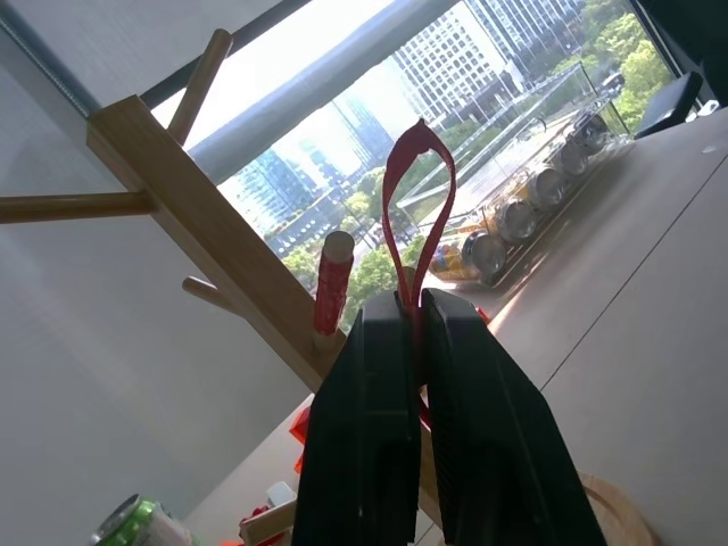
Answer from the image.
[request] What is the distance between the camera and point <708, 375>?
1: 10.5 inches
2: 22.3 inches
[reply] 1
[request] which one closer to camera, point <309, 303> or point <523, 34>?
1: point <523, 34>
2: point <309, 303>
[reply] 2
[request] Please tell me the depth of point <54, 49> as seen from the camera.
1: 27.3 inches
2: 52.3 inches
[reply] 1
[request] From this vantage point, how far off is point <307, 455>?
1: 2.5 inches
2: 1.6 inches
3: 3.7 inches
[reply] 1
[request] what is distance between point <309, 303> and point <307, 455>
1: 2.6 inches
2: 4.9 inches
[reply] 2
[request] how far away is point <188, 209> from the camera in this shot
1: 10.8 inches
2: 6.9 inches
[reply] 2
